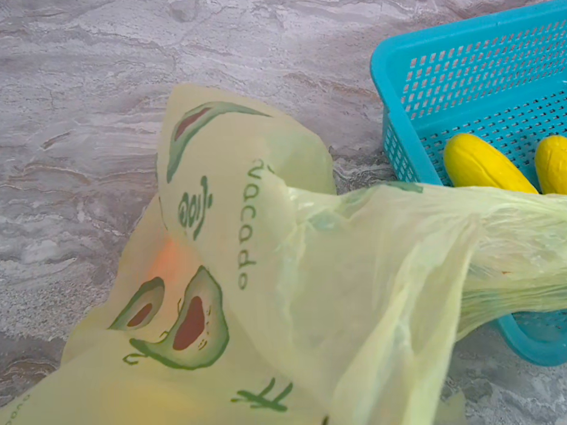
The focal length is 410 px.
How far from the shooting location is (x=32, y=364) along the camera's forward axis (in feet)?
1.081

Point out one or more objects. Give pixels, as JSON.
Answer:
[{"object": "yellow-green plastic bag", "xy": [211, 348]}, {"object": "teal mesh basket", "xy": [496, 23]}]

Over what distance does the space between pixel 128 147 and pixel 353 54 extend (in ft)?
0.825

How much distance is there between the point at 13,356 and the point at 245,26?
345mm

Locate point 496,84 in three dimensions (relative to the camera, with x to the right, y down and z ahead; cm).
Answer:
(24.0, -13.4, 42.3)

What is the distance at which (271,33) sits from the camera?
453 millimetres

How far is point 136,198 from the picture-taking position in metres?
0.378

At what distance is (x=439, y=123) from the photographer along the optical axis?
0.427 metres

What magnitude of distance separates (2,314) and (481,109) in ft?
1.565

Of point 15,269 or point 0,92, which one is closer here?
point 15,269

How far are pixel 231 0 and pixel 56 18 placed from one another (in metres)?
0.170

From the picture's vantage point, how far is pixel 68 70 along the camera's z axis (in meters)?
0.416

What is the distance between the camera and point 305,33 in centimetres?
45.8

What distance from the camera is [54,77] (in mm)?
412

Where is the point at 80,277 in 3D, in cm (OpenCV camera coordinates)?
(-15.5, 4.7, 35.2)

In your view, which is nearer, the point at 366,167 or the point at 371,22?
the point at 366,167

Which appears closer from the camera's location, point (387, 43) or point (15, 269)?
point (387, 43)

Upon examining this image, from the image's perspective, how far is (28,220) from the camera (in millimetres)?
365
